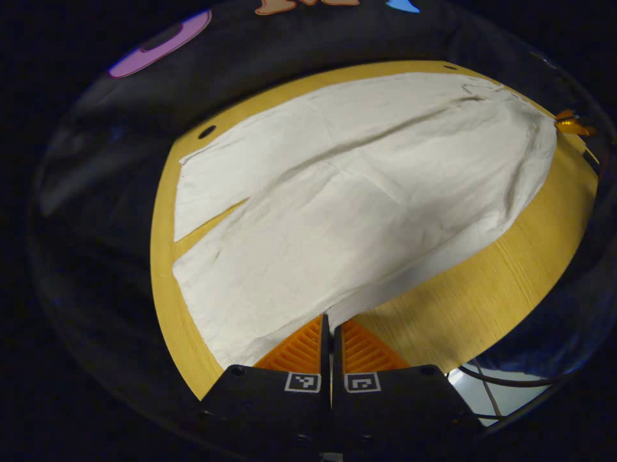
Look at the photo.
Let me know whether the trousers at pixel column 346, row 192 is farther from the camera than 40 cm. -> no
please estimate depth for the worktop at pixel column 474, row 301 -> 11.7 cm
Compute the depth of the point at column 309, row 364 in camera coordinates. -> 8.4 cm
Is the distance from the camera to the point at column 250, row 239 smaller than the distance from the camera to the point at column 193, row 149? -> yes
Range to the point at column 168, row 244? -> 24.9 cm
Along the viewing direction, how far away is the point at column 420, row 233? -> 15.3 cm
